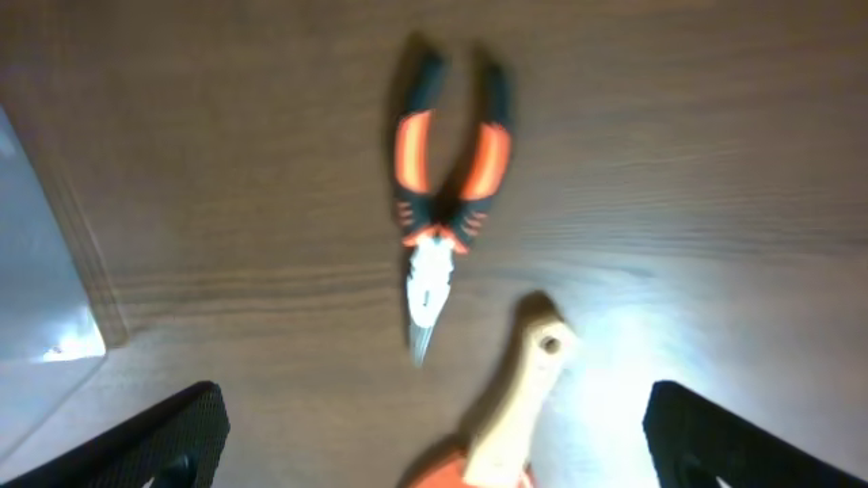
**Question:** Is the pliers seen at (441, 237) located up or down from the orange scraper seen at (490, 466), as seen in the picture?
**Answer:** up

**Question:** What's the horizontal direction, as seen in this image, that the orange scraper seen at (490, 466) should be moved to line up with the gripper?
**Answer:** left

